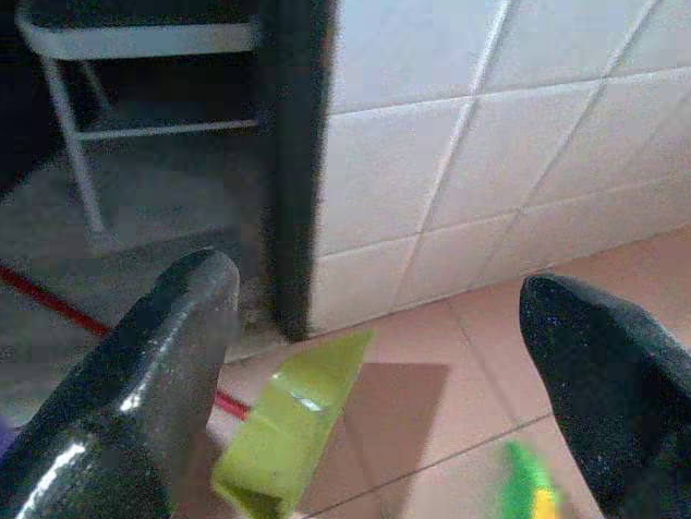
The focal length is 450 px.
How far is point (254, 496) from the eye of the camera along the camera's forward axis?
0.663 metres

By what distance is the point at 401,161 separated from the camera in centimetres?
49.4

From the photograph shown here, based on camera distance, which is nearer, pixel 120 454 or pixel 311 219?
pixel 120 454

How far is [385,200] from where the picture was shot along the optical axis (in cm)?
54.8

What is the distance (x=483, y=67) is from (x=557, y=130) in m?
0.183

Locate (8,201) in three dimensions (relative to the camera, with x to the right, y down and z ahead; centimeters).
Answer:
(-69.2, -12.0, 91.1)

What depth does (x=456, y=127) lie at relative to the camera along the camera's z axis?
47.3 cm

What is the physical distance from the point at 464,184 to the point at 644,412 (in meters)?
0.536

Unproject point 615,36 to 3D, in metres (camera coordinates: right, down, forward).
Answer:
(0.267, -0.221, 0.434)

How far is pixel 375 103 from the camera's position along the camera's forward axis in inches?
16.13

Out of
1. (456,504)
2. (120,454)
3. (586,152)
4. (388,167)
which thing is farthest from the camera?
(456,504)

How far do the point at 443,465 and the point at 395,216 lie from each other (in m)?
0.427

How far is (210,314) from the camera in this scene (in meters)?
0.080

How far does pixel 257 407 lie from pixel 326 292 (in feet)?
0.746

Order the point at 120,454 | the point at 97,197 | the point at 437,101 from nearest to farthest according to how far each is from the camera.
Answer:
the point at 120,454 → the point at 437,101 → the point at 97,197

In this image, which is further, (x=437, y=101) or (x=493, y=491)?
(x=493, y=491)

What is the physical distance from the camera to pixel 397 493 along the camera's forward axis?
69.0 centimetres

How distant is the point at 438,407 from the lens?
30.72 inches

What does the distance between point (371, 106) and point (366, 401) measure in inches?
20.95

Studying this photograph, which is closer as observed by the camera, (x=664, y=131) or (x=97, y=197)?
(x=664, y=131)

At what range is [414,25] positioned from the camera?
1.158ft

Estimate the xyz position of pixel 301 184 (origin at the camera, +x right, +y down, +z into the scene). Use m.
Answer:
(-0.049, -0.083, 0.496)

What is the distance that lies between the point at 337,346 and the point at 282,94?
0.444m
